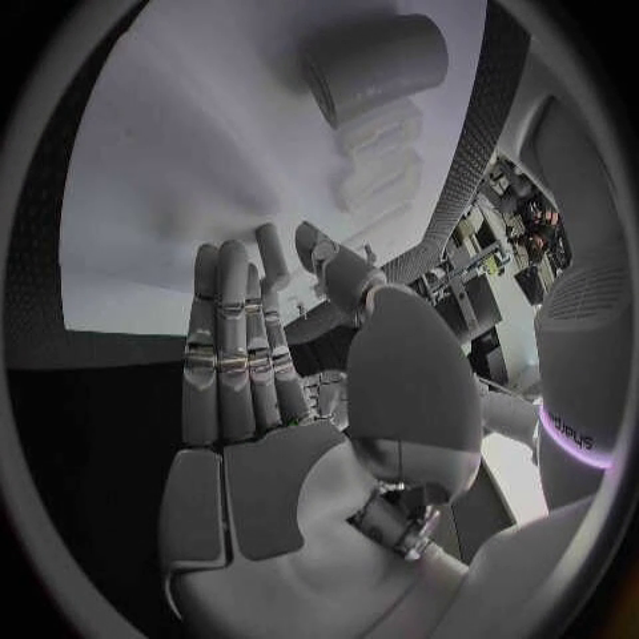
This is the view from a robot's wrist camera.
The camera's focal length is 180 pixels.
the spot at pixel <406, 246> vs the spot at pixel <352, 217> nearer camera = the spot at pixel <352, 217>
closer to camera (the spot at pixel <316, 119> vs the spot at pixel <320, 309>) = the spot at pixel <316, 119>
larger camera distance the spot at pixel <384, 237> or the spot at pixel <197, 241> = the spot at pixel <384, 237>
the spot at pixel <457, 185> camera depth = 19 cm
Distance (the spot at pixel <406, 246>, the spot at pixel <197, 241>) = 33 cm
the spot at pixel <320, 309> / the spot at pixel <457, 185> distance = 35 cm
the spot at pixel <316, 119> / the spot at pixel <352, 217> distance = 10 cm
